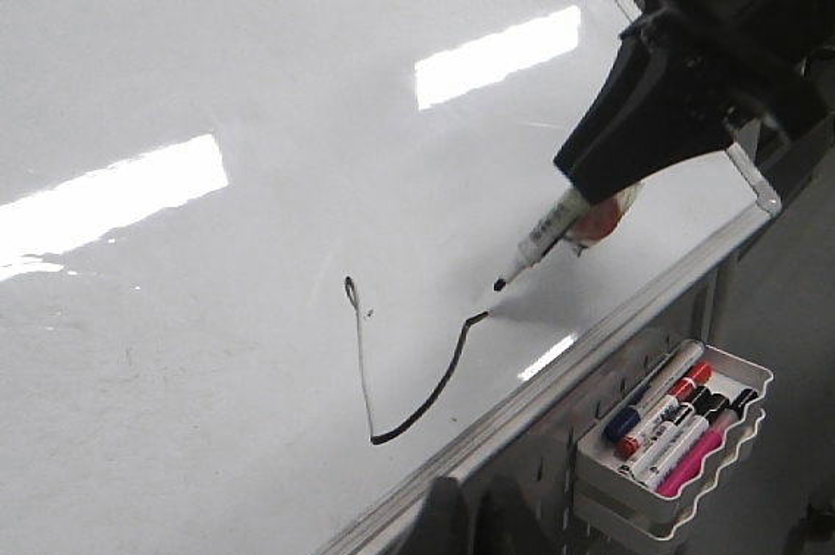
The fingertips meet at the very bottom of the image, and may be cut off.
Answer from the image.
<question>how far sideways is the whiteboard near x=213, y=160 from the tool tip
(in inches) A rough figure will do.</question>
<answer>Left: 5 inches</answer>
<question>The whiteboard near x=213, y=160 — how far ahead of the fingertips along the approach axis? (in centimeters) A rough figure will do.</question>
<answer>Approx. 25 centimeters</answer>
